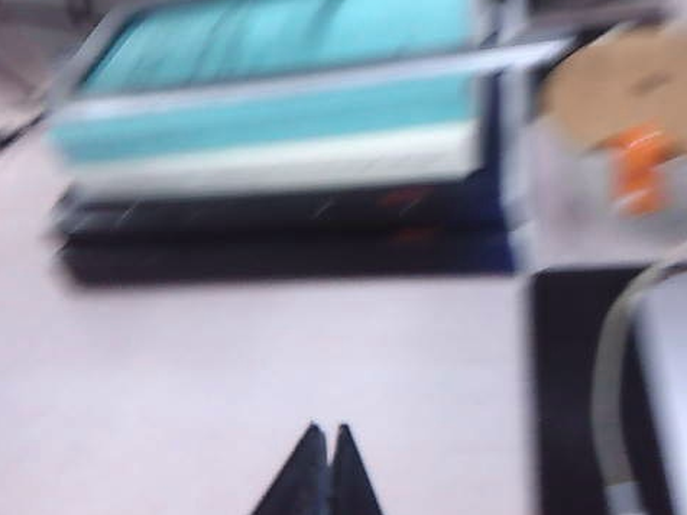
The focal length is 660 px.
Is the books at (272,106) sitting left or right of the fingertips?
left
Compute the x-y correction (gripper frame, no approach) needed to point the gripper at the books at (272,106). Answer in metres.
0.065m left / 0.072m down
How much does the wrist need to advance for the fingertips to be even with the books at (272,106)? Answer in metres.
0.268m
